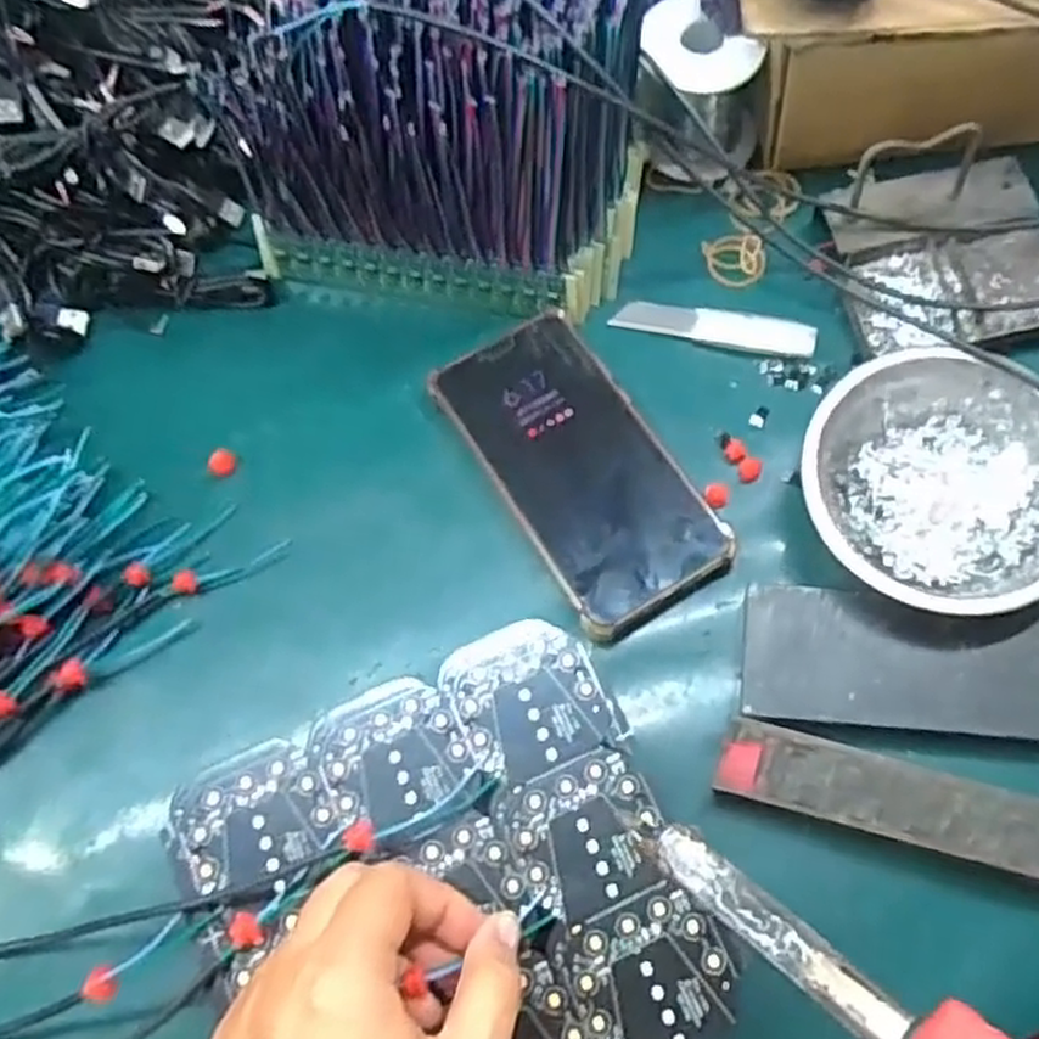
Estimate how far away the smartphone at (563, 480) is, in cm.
44.5
